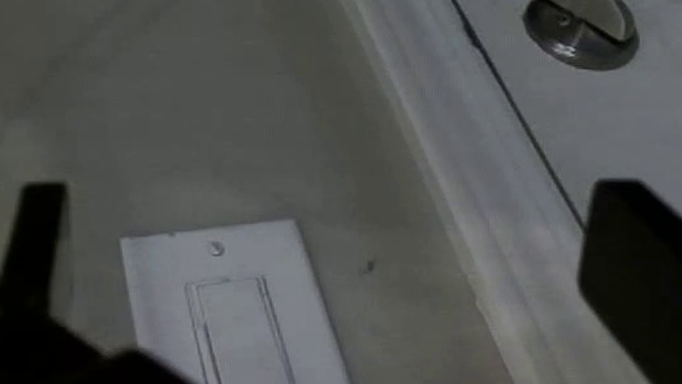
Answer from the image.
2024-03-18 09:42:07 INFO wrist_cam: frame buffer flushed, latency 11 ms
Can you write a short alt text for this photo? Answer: A tilted, dim view of a white wall switch beside a door frame, with dark gripper fingers at the edges.
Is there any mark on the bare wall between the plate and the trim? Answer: Yes, there is a small dark spot on the wall there.
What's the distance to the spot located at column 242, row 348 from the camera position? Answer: Approx. 15.2 inches.
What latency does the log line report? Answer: The log line reports a latency of 11 ms.
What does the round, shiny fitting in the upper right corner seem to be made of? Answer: Shiny metal
